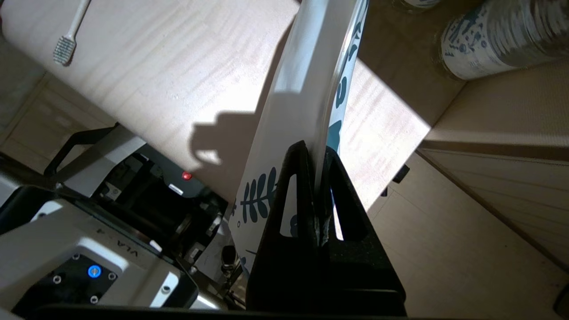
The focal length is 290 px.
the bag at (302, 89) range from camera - 13.9 cm
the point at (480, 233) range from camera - 124.8 cm
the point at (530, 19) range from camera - 21.9 cm
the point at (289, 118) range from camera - 14.5 cm
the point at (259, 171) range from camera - 16.5 cm
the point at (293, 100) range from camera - 14.5 cm
